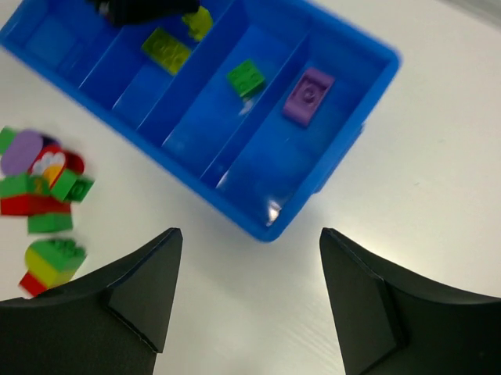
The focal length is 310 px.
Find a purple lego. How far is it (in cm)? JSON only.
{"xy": [303, 101], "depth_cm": 32.6}
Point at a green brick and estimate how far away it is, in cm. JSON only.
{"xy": [246, 78], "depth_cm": 33.4}
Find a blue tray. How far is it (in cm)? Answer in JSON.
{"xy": [254, 163], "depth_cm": 34.3}
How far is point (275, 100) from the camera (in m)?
0.335
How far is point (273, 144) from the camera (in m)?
0.343
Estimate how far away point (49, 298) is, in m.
0.068
